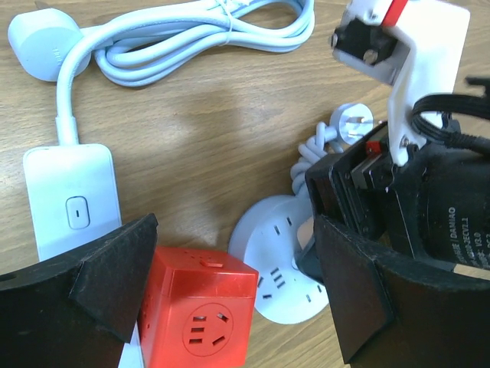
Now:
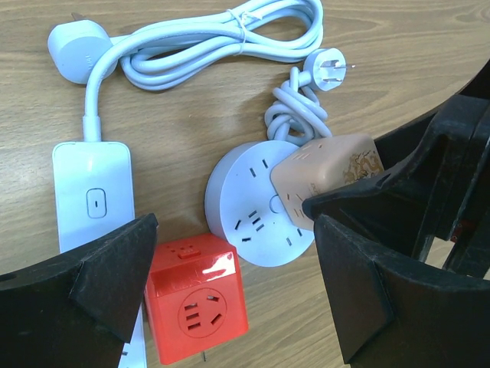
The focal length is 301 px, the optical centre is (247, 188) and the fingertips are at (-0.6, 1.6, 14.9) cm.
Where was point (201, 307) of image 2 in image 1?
[208, 323]
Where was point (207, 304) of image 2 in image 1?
[215, 322]
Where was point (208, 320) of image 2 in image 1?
[211, 340]
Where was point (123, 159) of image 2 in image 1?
[105, 163]
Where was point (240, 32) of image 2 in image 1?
[226, 20]
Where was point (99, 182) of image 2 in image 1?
[79, 190]
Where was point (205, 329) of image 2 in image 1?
[205, 348]
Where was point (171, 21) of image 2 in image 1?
[149, 9]
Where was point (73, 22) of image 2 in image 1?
[36, 11]
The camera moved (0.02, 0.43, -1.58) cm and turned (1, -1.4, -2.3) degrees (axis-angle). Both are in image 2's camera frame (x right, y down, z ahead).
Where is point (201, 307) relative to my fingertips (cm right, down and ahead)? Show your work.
Match in image 1: (208, 323)
Lens distortion: small
With the camera's turn undone = (208, 323) rotated by (-1, 1.4, 2.3) degrees = (210, 327)
Disparity in y = 327 − 307 = 20 px
Pixels from centre = 327 − 188 = 139 px
Depth = (focal length × move down − pixels from centre × move ahead) ÷ disparity = (301 × 0.43 − 139 × (-1.58)) ÷ 20 = (129.43 − (-219.62)) ÷ 20 = 349.05 ÷ 20 = 17.5 cm
Right of the camera = (x − centre x) × depth ÷ focal length = (201 − 247) × 17.5 ÷ 301 = -2.7 cm
Down from the camera = (y − centre y) × depth ÷ focal length = (307 − 188) × 17.5 ÷ 301 = 6.9 cm
Offset = (right, down, depth) − fingertips = (-2.7, 6.9, 17.5) − (-0.6, 1.6, 14.9) = (-2.1, 5.3, 2.6) cm
Would closing now pinch that exact spot? no
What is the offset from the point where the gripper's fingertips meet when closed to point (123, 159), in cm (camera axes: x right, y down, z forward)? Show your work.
Match in image 1: (105, 163)
Lens distortion: small
With the camera's turn undone = (105, 163) rotated by (-1, 1.4, 2.3) degrees = (115, 163)
Disparity in x = 115 − 123 = -8 px, too small to triangulate
Depth ≈ 19.0 cm
Right of the camera = (x − centre x) × depth ÷ focal length = (123 − 247) × 19.0 ÷ 301 = -7.8 cm
Down from the camera = (y − centre y) × depth ÷ focal length = (159 − 188) × 19.0 ÷ 301 = -1.8 cm
Offset = (right, down, depth) − fingertips = (-7.8, -1.8, 19.0) − (-0.6, 1.6, 14.9) = (-7.2, -3.4, 4.1) cm
Would closing now pinch that exact spot? no
